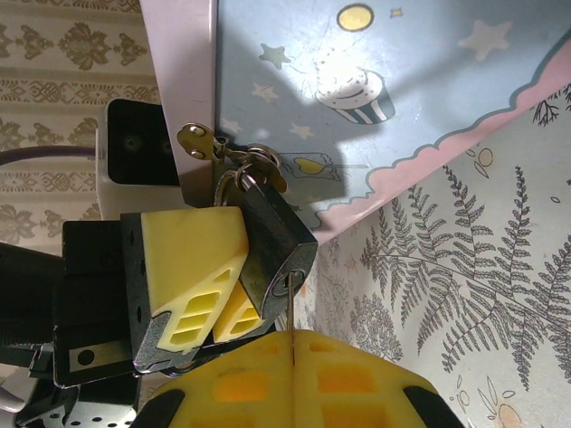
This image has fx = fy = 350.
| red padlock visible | False. |
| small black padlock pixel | (272, 233) |
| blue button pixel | Not in view. |
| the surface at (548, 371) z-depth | 115 mm. |
